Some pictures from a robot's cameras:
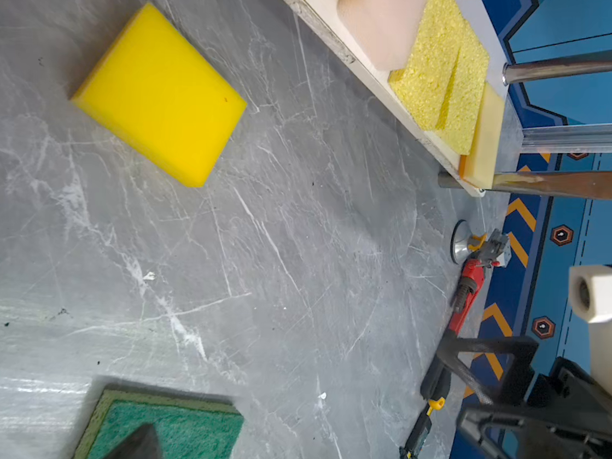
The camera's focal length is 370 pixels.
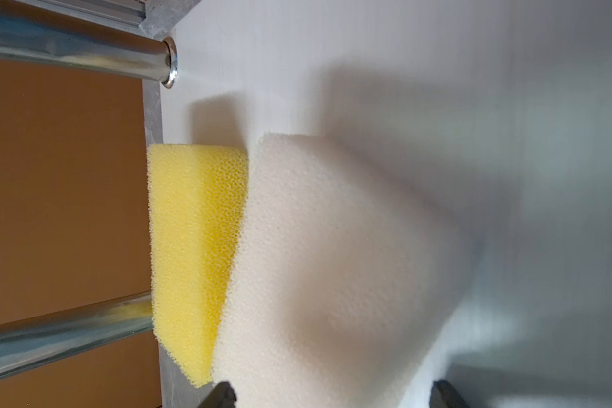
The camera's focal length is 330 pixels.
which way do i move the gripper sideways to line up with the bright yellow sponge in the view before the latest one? right
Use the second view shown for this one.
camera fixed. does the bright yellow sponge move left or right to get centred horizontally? right
